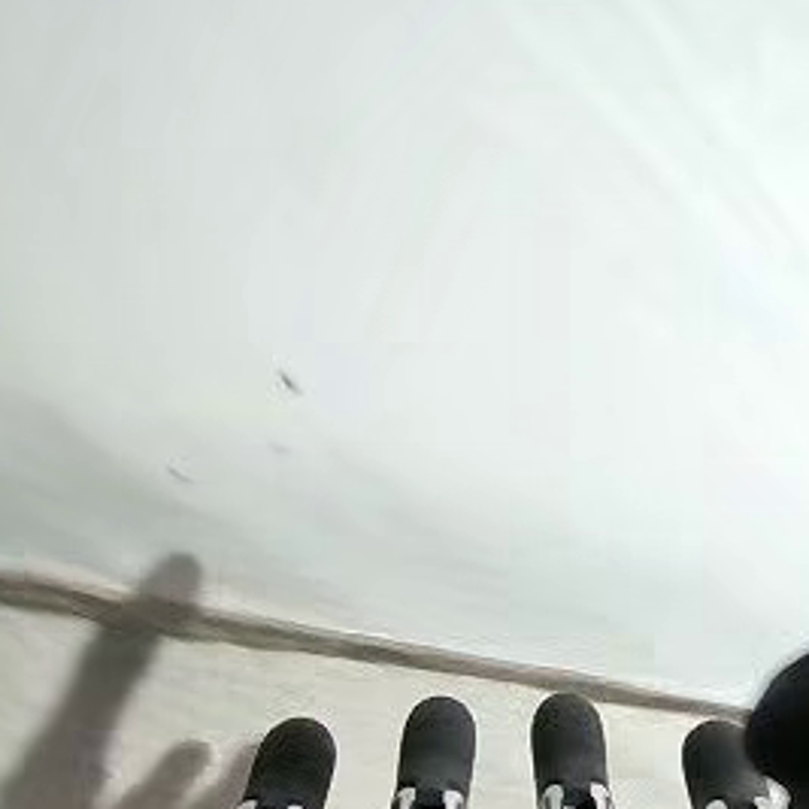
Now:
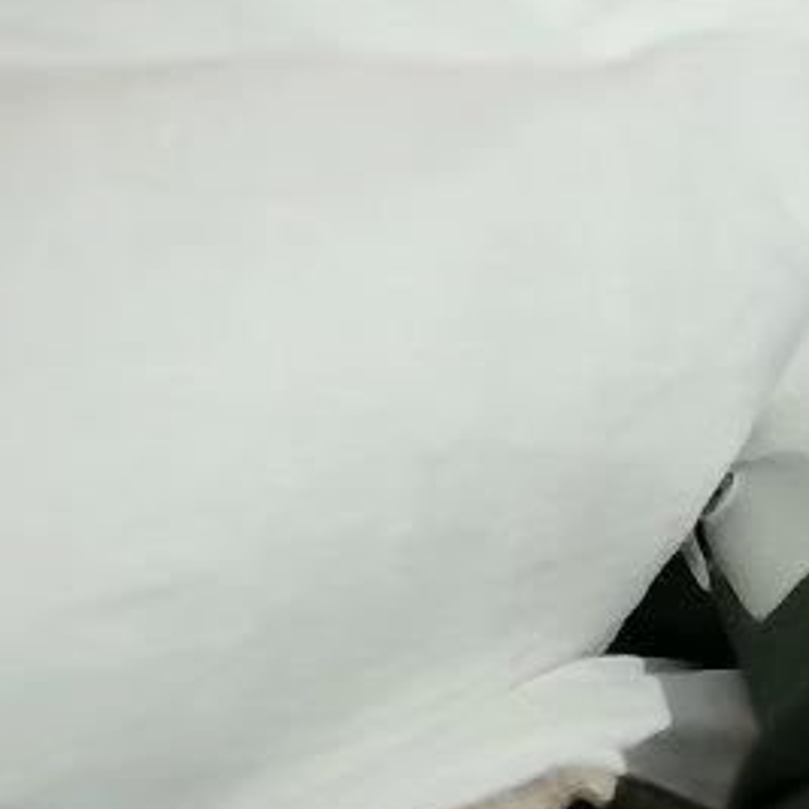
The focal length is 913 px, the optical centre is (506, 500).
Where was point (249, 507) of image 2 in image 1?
[483, 316]
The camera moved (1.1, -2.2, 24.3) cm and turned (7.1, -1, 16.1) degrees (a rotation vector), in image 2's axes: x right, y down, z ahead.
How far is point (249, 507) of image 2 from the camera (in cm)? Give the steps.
In image 1: (483, 316)
Lens distortion: small
Corrected for the turn = (483, 316) rotated by (-7.1, 1, -16.1) degrees = (465, 441)
Parallax in x = 465 − 249 = 216 px
Pixels from centre = 465 − 506 = -41 px
Depth = (focal length × move right − pixels from centre × move ahead) / parallax = (913 × 1.1 − (-41) × 24.3) / 216 = (1004.3 − (-996.3)) / 216 = 2000.6 / 216 = 9.3 cm
